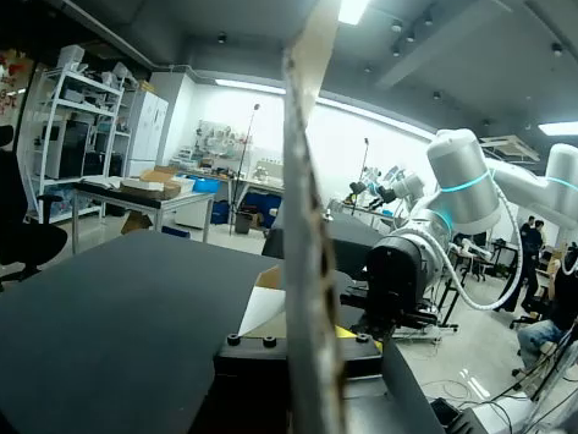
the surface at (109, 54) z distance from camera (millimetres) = 2965
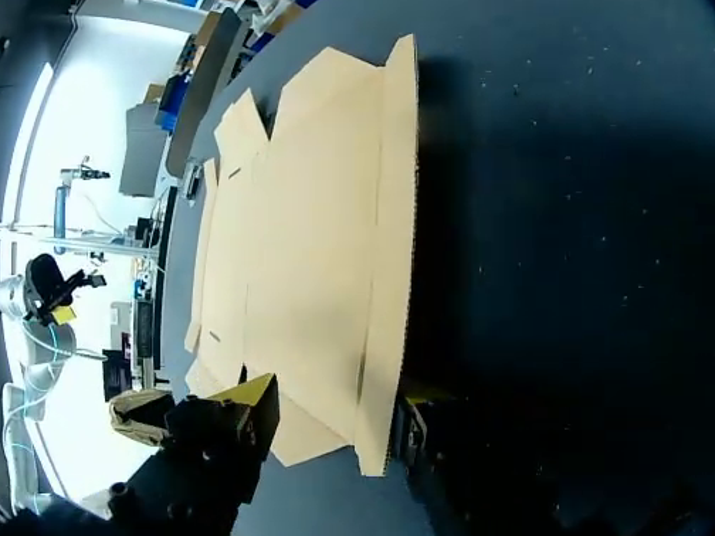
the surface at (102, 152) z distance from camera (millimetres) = 2126
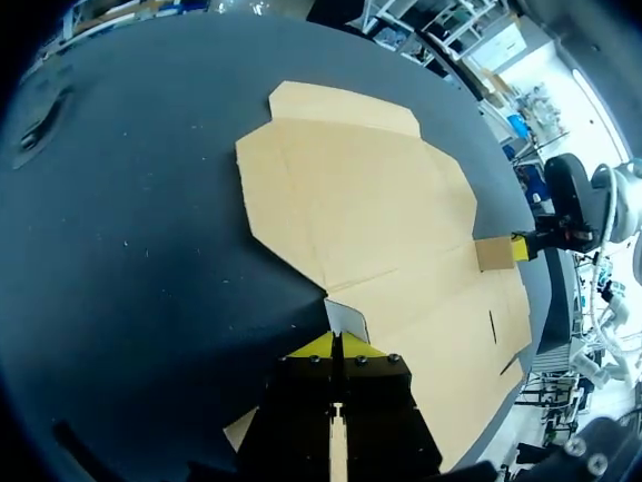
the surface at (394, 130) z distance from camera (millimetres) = 230
